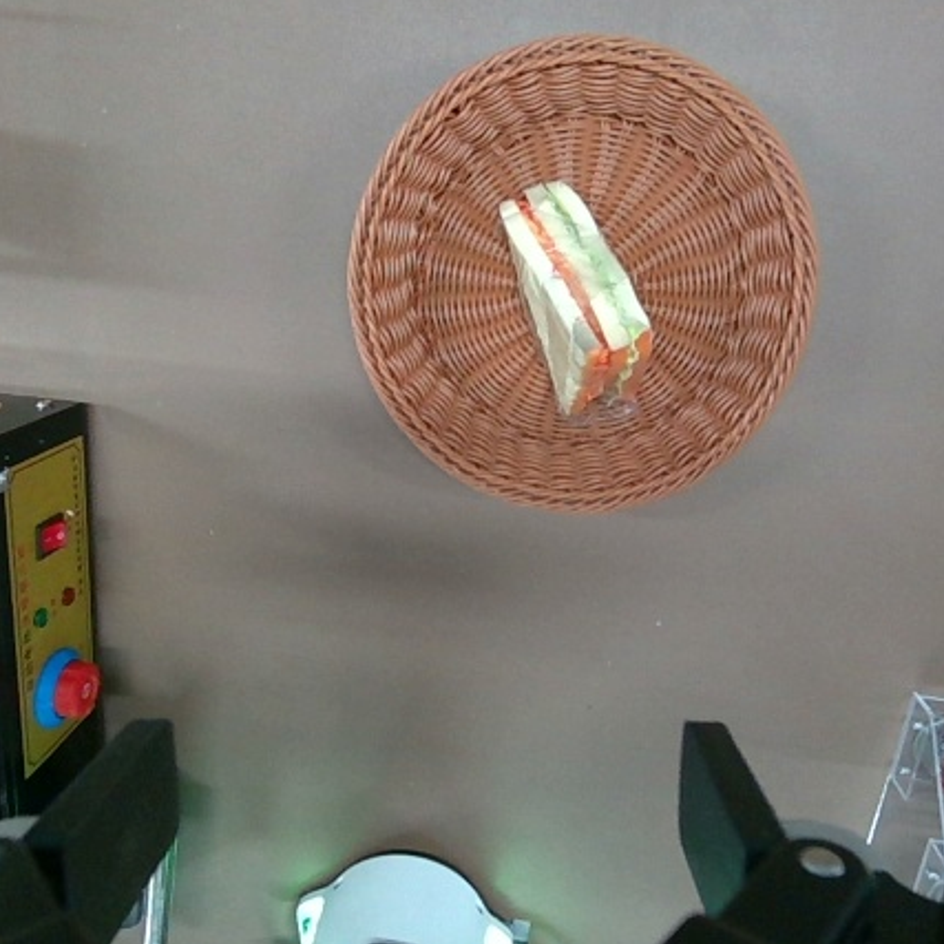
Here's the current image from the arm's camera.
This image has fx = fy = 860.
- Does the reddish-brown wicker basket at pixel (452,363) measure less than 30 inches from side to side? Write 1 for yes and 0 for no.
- 1
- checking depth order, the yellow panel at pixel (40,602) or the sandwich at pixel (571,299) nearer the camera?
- The sandwich is closer.
